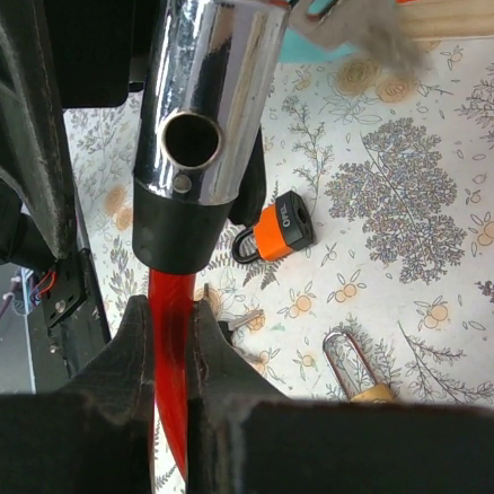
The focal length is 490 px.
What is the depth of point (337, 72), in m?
0.422
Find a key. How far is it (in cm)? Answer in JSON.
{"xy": [370, 21], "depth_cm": 34.5}
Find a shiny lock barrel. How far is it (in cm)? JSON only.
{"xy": [220, 27], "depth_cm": 9.6}
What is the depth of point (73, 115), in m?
0.748
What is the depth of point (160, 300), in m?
0.128
